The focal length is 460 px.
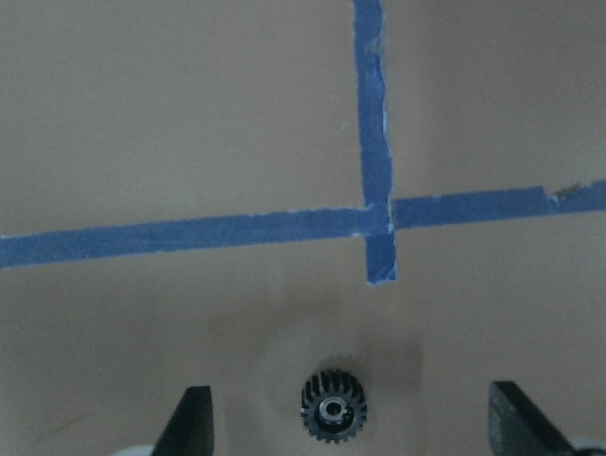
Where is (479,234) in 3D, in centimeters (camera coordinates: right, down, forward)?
(5.8, 0.2, 15.2)

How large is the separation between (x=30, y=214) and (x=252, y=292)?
7.3cm

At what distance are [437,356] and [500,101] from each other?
3.41 inches

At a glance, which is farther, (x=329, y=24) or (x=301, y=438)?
(x=301, y=438)

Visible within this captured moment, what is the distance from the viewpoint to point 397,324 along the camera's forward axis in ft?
0.512

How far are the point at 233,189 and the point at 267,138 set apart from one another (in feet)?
0.063

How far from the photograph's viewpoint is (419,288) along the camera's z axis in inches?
6.07

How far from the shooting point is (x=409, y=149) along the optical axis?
146 millimetres

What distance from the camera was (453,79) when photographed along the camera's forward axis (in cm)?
14.2

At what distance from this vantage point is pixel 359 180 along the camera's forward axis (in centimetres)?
14.7

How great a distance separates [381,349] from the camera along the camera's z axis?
15.8 centimetres

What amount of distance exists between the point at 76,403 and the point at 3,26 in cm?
12.0

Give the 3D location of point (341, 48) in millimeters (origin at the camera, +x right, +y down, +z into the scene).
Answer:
(12, -54, 140)

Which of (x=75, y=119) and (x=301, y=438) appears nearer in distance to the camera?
(x=75, y=119)

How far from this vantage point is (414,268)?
0.153m

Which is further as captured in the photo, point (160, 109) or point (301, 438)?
point (301, 438)

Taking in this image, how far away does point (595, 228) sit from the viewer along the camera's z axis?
153 millimetres

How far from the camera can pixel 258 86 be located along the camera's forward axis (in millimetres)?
141

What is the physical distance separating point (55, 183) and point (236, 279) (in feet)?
0.206

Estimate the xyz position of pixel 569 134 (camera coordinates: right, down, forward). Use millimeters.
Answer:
(85, -30, 147)

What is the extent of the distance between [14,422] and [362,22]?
17.3 cm
